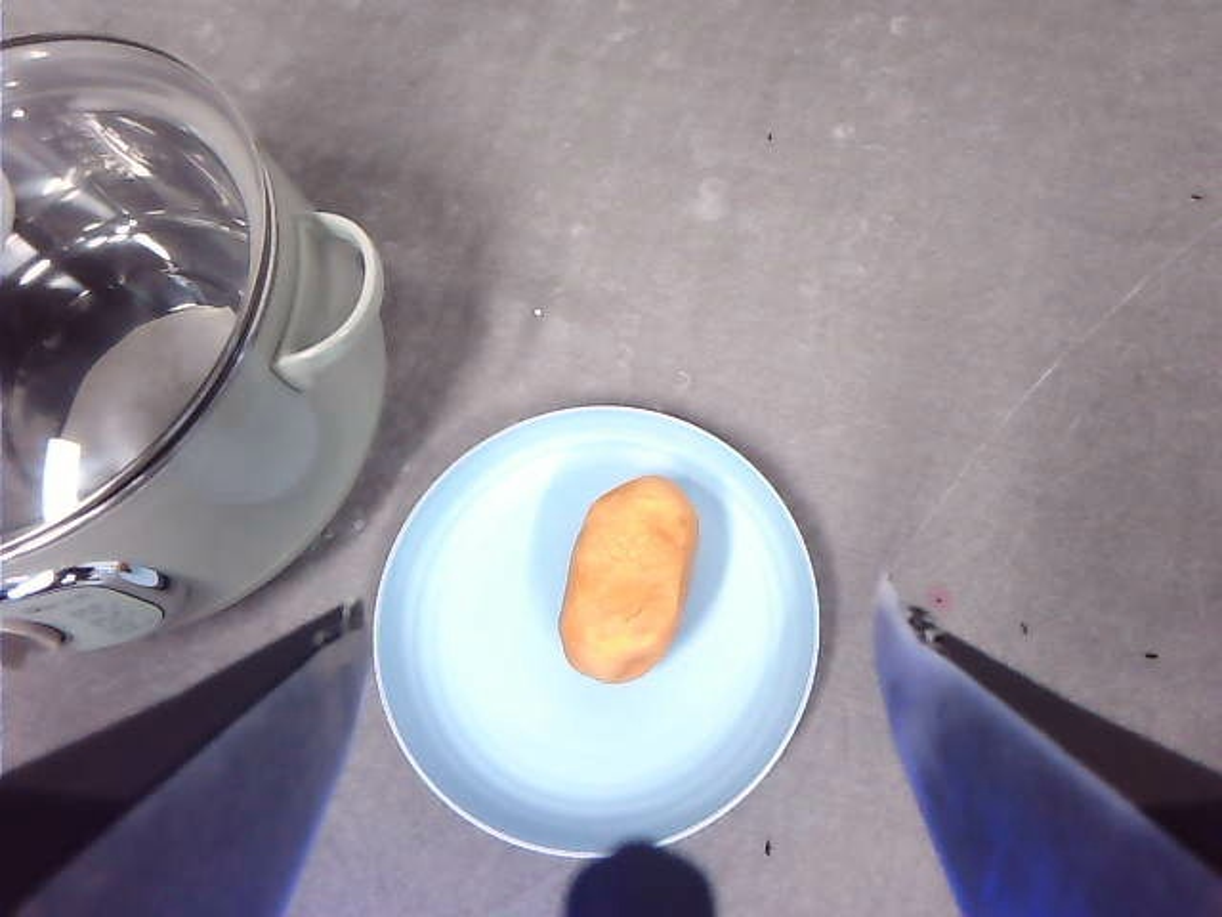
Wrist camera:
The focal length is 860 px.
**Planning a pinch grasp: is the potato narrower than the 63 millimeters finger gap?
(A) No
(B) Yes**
B

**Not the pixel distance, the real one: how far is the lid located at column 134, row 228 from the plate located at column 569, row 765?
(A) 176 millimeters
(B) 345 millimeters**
B

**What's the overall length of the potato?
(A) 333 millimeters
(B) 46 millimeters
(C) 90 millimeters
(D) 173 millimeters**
C

